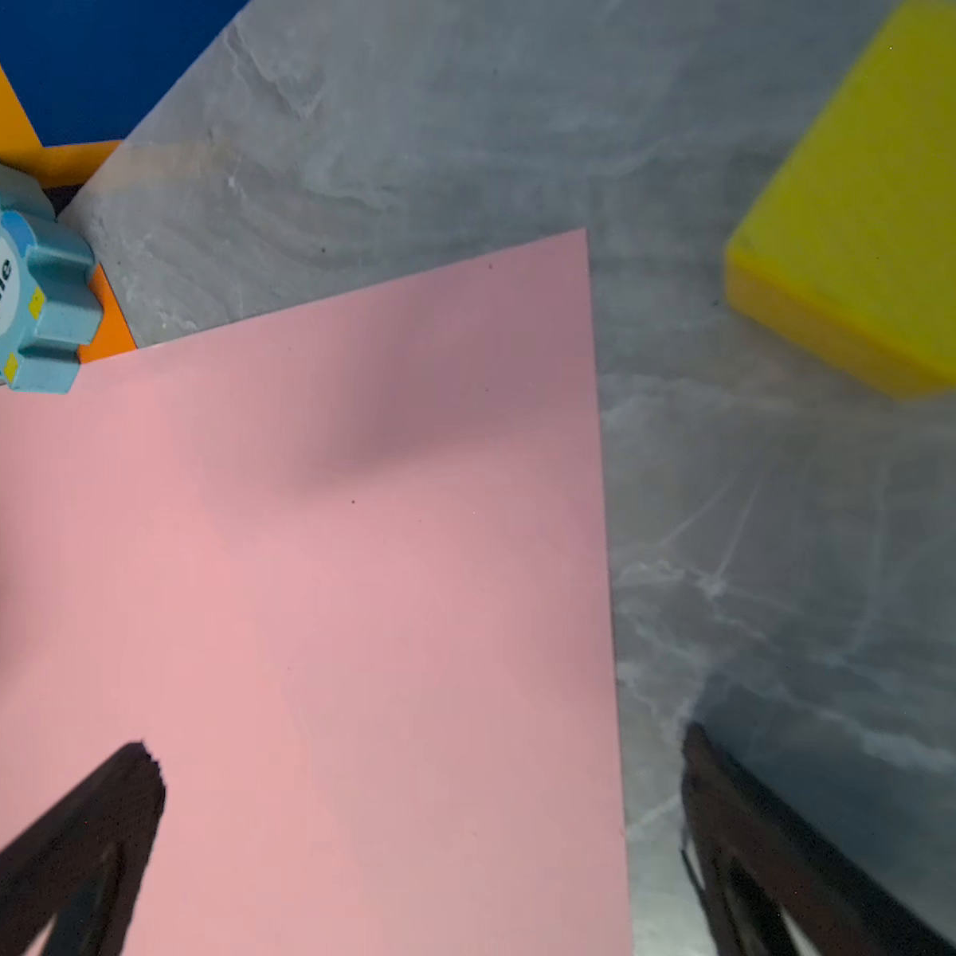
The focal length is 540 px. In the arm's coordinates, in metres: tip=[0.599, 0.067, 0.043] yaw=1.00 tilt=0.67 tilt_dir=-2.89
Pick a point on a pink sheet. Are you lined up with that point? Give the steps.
Pink sheet: pixel (277, 546)
Going straight down, the gripper lands at: (484, 707)
Error right in the image ≈ -0.062 m
Error up in the image ≈ 0.029 m
Image right, in the arm's axes = (cos(yaw), sin(yaw)) = (cos(1.00), sin(1.00)) = (0.540, 0.841)
Image up, in the arm's axes = (-sin(yaw), cos(yaw)) = (-0.841, 0.540)
Move = error right × image right + error up × image up = -0.062 × (0.540, 0.841) + 0.029 × (-0.841, 0.540) = (-0.058, -0.036) m
Goal = tip + move = (0.599, 0.067) + (-0.058, -0.036) = (0.541, 0.031) m
Length of the move = √((-0.058)² + (-0.036)²) = 0.068 m
Lined up (within 0.02 m)? 0.068 ≥ 0.02, so no
